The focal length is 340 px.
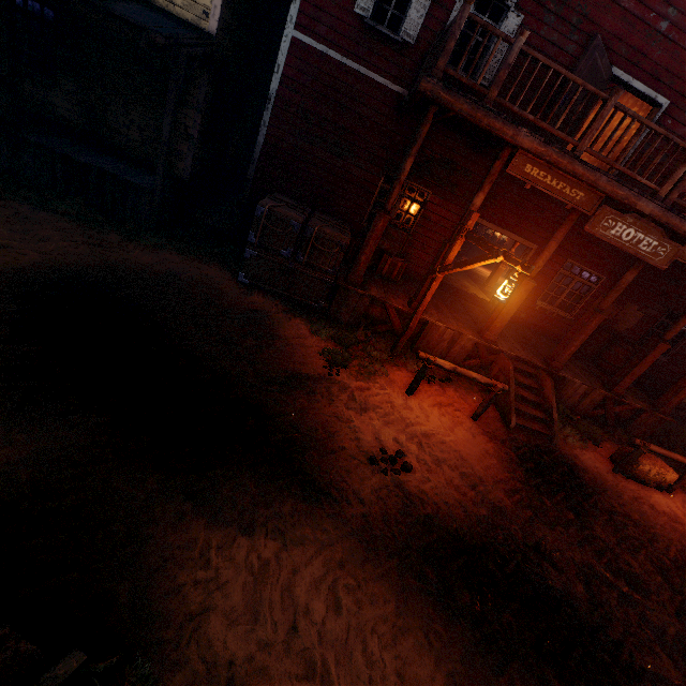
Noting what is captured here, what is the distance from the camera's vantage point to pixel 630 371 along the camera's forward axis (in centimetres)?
878

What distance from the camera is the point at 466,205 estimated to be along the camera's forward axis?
374 inches

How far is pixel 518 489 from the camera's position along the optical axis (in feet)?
18.7

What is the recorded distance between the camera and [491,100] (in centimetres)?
575

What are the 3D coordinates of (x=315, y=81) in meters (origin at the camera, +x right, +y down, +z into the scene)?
(-0.65, -6.25, 8.22)

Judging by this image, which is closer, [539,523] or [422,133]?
[539,523]

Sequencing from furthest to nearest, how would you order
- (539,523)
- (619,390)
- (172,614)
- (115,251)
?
(619,390) > (115,251) > (539,523) > (172,614)

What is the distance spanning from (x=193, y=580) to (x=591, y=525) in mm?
6153

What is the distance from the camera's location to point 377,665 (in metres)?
2.90

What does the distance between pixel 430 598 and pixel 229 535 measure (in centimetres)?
218

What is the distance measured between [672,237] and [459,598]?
9.20 metres

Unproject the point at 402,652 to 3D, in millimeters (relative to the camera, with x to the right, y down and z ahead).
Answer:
(532, 2766, 3068)

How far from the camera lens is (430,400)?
693 cm

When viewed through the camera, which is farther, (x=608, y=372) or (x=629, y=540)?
(x=608, y=372)

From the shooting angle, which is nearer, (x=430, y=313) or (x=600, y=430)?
(x=430, y=313)

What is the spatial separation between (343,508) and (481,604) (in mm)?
1794

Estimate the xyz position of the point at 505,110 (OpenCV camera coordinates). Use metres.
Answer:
(3.98, -5.69, 8.41)

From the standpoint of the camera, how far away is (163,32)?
6039 mm

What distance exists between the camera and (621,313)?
11.0 metres

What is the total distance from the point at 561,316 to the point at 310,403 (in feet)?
31.6

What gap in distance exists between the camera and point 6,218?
6.20 metres

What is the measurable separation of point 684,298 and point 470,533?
37.9ft

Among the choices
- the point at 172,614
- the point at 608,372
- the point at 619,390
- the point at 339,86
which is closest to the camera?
the point at 172,614
